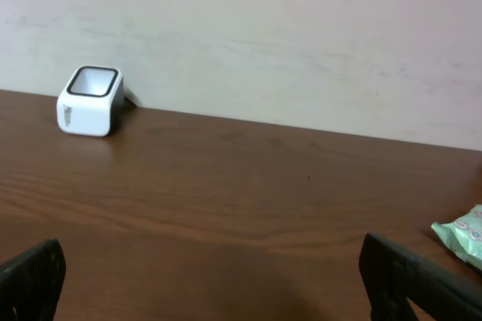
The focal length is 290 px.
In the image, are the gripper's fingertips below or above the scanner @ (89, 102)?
The gripper's fingertips appear below the scanner @ (89, 102) in the image.

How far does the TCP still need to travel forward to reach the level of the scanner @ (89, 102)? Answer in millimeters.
Approx. 389 millimeters.

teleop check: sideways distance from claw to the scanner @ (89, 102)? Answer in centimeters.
Looks like 18.9 centimeters to the left.

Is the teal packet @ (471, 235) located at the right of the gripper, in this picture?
Yes

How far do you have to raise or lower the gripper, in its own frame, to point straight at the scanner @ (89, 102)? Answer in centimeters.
The up/down move of the end effector in its own frame that lines it up with the scanner @ (89, 102) is 4.4 centimeters down.

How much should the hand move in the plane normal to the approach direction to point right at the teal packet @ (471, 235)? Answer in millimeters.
Move 289 millimeters to the right and 139 millimeters down.

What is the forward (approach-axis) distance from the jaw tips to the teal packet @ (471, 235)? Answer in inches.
Looks like 7.3 inches.

